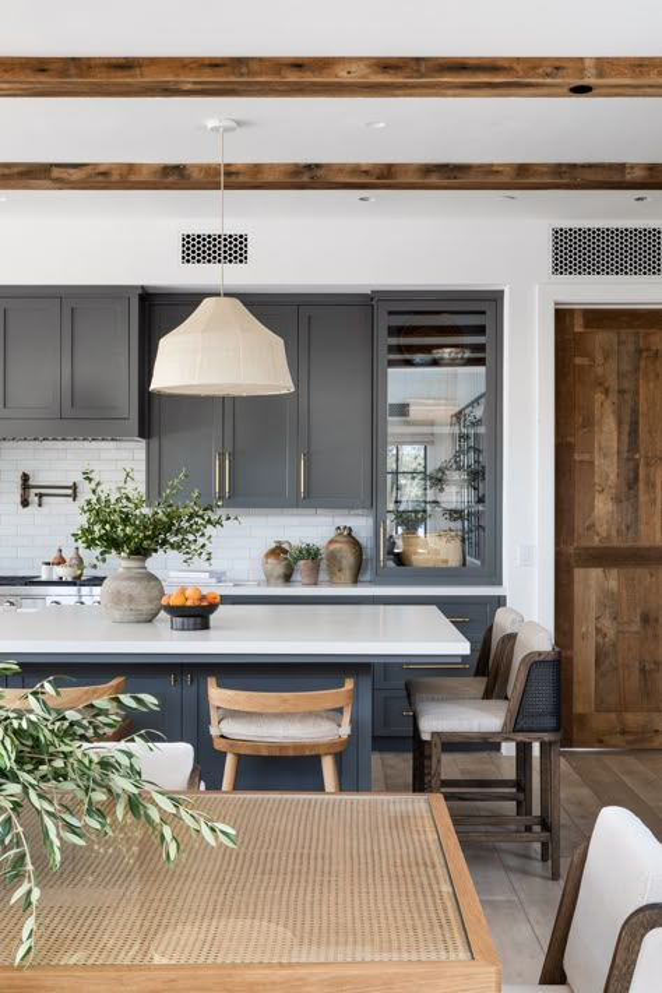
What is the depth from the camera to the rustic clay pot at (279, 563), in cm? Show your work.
Edge pixels: (278, 541), (277, 586)
Real span parallel to the image plane ≈ 26.3 cm
Span in the image = √((278 − 277)² + (586 − 541)²) = 45 px
Focal length ≈ 1030 px
Distance from the camera = focal length × real span / span in the image = 1030 × 26.3 / 45 = 602.0 cm
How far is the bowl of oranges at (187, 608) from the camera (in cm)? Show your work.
Edge pixels: (161, 602), (220, 602)
Real span parallel to the image plane ≈ 21.4 cm
Span in the image = 220 − 161 = 59 px
Distance from the camera = focal length × real span / span in the image = 1030 × 21.4 / 59 = 373.6 cm
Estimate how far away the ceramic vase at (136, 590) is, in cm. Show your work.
Edge pixels: (132, 556), (132, 623)
Real span parallel to the image plane ≈ 25.5 cm
Span in the image = 623 − 556 = 67 px
Distance from the camera = focal length × real span / span in the image = 1030 × 25.5 / 67 = 392.0 cm
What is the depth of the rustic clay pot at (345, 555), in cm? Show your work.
Edge pixels: (343, 525), (343, 585)
Real span parallel to the image plane ≈ 34.6 cm
Span in the image = 585 − 525 = 60 px
Distance from the camera = focal length × real span / span in the image = 1030 × 34.6 / 60 = 594.0 cm
